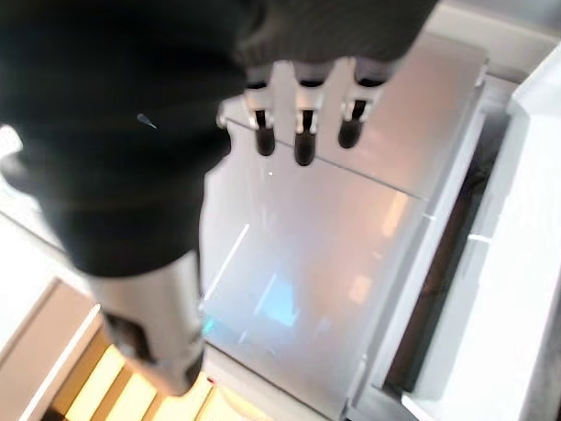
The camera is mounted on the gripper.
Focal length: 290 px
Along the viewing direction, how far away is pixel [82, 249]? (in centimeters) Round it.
6 centimeters.
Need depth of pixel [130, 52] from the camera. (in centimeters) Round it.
5 centimeters.
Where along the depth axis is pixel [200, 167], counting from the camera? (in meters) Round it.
0.07 meters.
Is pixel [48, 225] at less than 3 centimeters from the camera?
Nope.
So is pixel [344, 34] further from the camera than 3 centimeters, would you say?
Yep.
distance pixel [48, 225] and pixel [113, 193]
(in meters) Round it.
0.02 meters.
